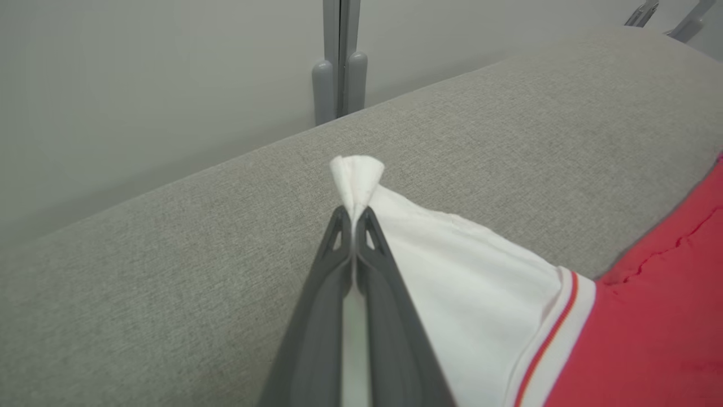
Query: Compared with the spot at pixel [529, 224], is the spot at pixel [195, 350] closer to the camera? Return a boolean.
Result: True
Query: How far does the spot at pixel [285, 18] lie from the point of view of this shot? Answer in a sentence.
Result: The camera is 15.0 in from the spot at pixel [285, 18].
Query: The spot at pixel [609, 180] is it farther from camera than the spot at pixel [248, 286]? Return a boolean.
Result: True
